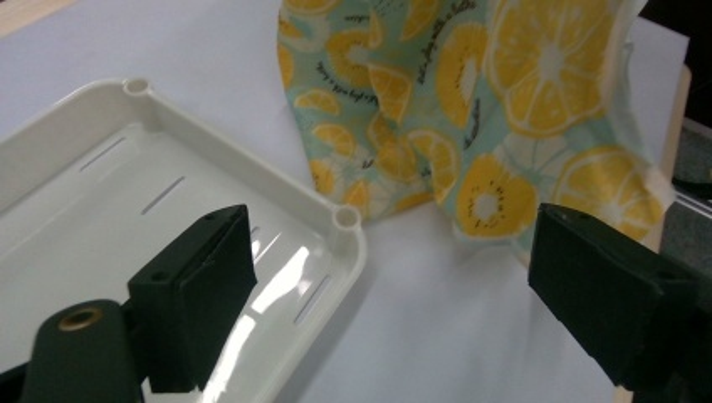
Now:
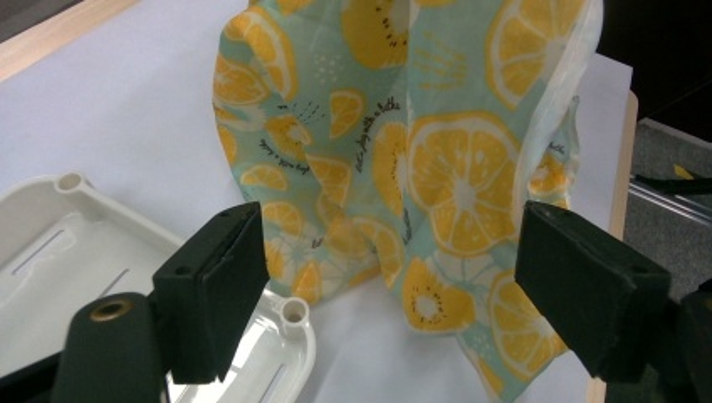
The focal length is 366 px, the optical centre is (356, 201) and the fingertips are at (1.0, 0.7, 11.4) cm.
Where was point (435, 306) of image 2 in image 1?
[495, 204]
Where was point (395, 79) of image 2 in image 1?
out of view
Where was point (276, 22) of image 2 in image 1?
out of view
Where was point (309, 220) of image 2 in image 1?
[361, 143]
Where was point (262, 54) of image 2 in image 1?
out of view
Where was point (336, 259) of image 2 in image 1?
[385, 181]
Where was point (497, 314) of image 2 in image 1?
[564, 203]
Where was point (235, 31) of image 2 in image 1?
out of view
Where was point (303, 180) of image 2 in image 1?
[355, 107]
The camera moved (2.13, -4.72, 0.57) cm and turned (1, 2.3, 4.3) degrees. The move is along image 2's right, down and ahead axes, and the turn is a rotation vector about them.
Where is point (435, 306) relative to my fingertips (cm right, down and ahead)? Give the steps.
Match in image 1: (495, 204)
Lens distortion: small
With the camera's turn undone = (495, 204) rotated by (-1, -2.3, -4.3) degrees = (479, 201)
Parallax in y = 201 − 306 = -105 px
Pixels from centre = 201 − 201 = 0 px
Depth = (focal length × move down − pixels from centre × move ahead) / parallax = (366 × (-4.72) − 0 × 0.57) / (-105) = (-1727.52 − 0) / (-105) = -1727.52 / (-105) = 16.5 cm
Right of the camera = (x − centre x) × depth / focal length = (435 − 356) × 16.5 / 366 = 3.6 cm
Down from the camera = (y − centre y) × depth / focal length = (306 − 201) × 16.5 / 366 = 4.7 cm
From the fingertips = (right, down, depth) − fingertips = (3.6, 4.7, 16.5) − (1.0, 0.7, 11.4) = (2.6, 4.0, 5.1) cm
Between the fingers? no
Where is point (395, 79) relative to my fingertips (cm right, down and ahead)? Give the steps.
Match in image 1: out of view, so can't triangulate
Estimated depth ≈ 16.2 cm
Right of the camera = (x − centre x) × depth / focal length = (395 − 356) × 16.2 / 366 = 1.7 cm
Down from the camera = (y − centre y) × depth / focal length = (79 − 201) × 16.2 / 366 = -5.4 cm
From the fingertips = (right, down, depth) − fingertips = (1.7, -5.4, 16.2) − (1.0, 0.7, 11.4) = (0.7, -6.1, 4.8) cm
Between the fingers? no
